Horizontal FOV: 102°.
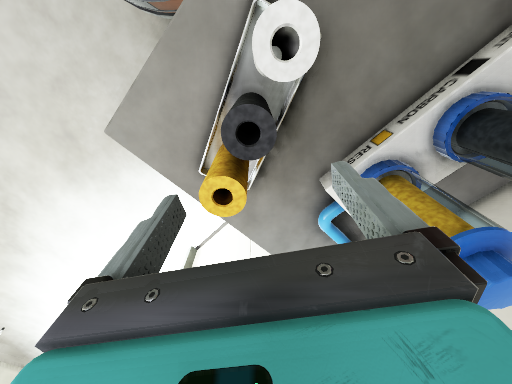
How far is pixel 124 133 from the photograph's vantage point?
1.030ft

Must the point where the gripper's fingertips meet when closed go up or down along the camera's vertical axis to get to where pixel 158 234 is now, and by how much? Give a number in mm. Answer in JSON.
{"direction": "down", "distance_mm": 26}

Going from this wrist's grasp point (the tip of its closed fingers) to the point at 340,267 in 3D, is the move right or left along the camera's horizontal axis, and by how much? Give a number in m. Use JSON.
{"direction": "right", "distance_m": 0.024}

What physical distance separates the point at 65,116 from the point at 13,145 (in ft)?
1.23

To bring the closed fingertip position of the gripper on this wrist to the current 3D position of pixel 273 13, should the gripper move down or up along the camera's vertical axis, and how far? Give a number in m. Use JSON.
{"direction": "up", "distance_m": 0.123}

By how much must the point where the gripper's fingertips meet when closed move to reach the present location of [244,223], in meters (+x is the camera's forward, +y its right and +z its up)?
(0.245, -0.021, -0.061)

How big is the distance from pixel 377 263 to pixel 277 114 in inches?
10.81

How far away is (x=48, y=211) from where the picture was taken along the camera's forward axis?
132.9 centimetres

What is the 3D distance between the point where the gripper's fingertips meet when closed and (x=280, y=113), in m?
0.18

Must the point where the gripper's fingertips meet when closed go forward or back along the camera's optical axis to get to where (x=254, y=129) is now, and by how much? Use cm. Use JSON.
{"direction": "forward", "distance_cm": 8.9}

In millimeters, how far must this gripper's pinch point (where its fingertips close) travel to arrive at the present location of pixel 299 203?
238

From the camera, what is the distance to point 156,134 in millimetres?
315

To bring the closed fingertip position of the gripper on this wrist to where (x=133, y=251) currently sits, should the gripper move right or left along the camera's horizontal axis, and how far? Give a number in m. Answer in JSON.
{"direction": "left", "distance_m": 0.060}

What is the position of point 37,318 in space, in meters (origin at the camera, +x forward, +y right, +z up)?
(1.914, -2.001, -1.158)

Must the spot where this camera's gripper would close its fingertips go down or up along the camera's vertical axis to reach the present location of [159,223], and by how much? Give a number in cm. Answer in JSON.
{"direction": "down", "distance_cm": 2.0}

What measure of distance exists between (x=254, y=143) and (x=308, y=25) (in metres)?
0.09

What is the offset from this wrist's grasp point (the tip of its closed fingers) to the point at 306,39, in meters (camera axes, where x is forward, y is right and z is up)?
(0.000, 0.038, 0.110)

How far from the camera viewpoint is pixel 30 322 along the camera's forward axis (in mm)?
1946

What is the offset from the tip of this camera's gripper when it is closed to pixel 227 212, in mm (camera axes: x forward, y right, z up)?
(76, -30, -23)

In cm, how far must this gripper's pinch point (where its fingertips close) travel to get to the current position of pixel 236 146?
5.9
